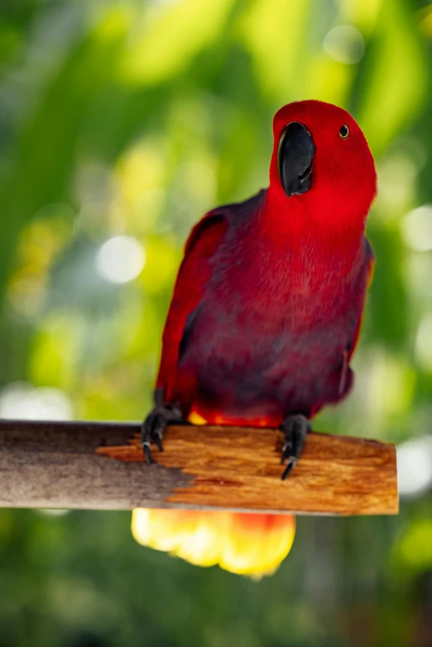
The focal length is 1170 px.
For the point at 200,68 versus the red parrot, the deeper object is the point at 200,68.
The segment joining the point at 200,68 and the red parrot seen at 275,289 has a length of 176 mm.
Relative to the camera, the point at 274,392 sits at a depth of 696 mm.
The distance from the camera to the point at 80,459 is 599 mm.
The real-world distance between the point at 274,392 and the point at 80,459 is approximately 145 mm.
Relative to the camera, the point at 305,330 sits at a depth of 653 mm.
